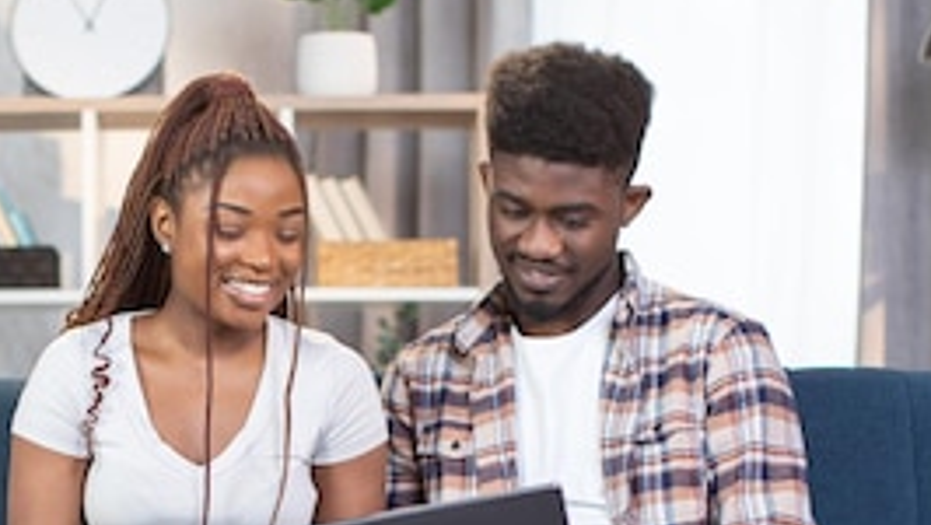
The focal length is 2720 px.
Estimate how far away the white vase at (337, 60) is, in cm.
488.7
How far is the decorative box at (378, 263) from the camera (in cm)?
485.9
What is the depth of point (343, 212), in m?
4.957
